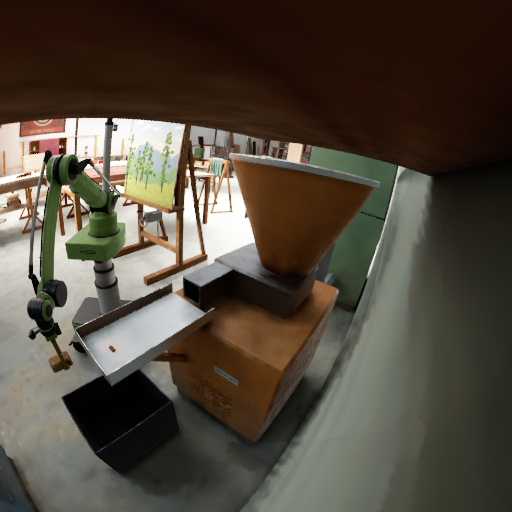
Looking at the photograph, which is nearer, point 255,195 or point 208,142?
point 255,195

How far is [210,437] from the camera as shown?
39.60 inches

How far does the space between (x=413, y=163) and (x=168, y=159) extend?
2.235 m

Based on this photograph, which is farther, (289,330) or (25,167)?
(25,167)

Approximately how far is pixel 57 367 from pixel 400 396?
1037 millimetres

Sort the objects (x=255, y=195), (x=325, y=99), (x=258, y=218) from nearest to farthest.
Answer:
(x=325, y=99) → (x=255, y=195) → (x=258, y=218)

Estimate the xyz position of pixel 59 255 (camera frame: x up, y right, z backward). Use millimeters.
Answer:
(7, -2585, -2384)

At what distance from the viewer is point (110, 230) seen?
1155 mm

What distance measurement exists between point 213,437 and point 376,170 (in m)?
2.232

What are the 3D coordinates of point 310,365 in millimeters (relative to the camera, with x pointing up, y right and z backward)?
(-807, 402, -1596)

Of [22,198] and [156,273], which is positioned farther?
[22,198]

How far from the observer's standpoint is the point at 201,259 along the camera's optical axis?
2.812m

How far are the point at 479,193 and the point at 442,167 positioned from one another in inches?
2.37

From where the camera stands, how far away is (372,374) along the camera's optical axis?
0.561ft

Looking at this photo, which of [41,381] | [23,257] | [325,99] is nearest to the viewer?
[325,99]

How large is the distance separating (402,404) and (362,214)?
2.087m

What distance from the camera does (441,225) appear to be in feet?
0.412

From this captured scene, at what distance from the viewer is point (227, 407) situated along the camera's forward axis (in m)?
0.946

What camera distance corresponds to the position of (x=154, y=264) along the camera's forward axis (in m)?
2.616

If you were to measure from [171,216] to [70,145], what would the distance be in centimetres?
969.5

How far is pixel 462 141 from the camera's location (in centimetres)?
4.9

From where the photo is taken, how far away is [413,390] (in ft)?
0.243

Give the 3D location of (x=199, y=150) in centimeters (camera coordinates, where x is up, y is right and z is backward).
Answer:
(672.2, -360.0, -1385.9)
